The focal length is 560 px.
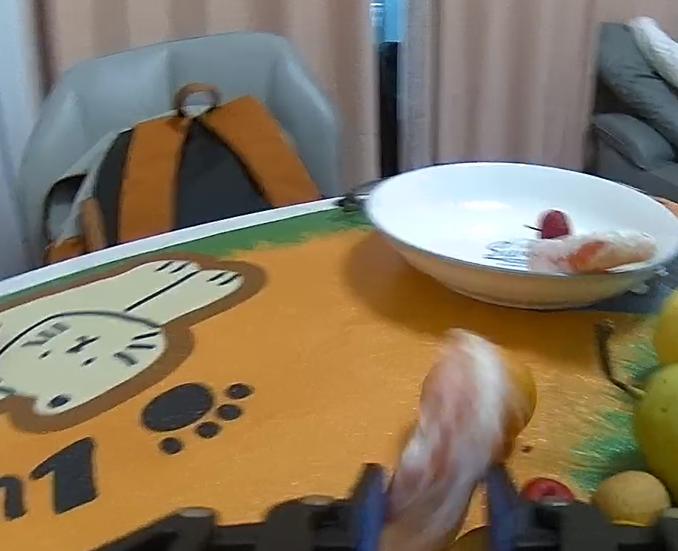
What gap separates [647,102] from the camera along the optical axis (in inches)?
70.35

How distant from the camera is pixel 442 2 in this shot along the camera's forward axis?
1513 mm

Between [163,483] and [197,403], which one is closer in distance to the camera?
[163,483]

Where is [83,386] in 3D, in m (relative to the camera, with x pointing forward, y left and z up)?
(0.266, 0.135, -0.053)

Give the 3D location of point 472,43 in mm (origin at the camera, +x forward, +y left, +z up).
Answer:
(1614, -389, 738)

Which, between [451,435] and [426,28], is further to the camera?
[426,28]

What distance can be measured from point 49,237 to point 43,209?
41 millimetres

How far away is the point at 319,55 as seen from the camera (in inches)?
58.47

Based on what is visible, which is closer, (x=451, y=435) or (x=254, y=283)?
(x=451, y=435)

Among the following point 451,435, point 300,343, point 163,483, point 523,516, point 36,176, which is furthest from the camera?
point 36,176

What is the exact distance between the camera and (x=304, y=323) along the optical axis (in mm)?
303

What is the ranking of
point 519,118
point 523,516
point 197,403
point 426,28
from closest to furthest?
1. point 523,516
2. point 197,403
3. point 426,28
4. point 519,118

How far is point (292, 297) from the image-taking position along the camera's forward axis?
333mm

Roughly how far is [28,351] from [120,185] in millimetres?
398

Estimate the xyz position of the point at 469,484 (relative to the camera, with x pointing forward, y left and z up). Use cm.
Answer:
(13.7, -3.4, -5.5)

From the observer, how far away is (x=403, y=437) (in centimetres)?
21.7

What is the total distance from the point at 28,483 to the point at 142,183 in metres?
0.506

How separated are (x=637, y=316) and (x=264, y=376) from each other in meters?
0.209

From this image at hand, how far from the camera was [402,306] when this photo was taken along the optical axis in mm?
315

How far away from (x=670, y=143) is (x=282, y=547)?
2163 millimetres

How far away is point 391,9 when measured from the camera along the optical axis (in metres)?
1.556

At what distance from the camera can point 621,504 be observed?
0.480 ft

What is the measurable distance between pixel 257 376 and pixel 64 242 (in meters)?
0.492
